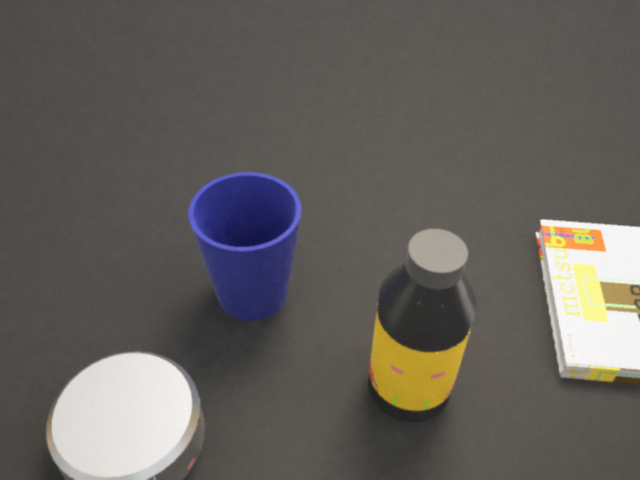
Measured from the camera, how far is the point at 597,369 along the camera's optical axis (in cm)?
43.2

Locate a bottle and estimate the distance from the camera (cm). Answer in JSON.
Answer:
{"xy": [421, 328], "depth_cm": 35.2}

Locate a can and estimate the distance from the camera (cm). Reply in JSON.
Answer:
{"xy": [127, 420], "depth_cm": 37.8}

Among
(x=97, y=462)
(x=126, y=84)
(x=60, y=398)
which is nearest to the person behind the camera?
(x=97, y=462)

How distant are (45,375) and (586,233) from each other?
1.300ft

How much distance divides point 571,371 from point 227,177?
10.08 inches

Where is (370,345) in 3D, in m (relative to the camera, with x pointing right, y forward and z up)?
(0.034, 0.457, -0.071)

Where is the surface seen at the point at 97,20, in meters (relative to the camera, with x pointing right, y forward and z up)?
(-0.244, 0.743, 0.241)

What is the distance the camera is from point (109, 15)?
0.751 m

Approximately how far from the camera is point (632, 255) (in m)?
0.497

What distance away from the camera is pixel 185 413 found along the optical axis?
0.381 metres

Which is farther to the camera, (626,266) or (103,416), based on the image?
(626,266)

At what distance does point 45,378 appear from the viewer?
0.435m

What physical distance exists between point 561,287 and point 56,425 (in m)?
0.338

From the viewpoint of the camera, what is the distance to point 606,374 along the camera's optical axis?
43.5cm

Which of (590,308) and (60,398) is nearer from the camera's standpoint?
(60,398)

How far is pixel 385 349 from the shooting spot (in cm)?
38.0

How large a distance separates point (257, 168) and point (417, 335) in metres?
0.272

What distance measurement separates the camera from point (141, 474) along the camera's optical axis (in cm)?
35.8
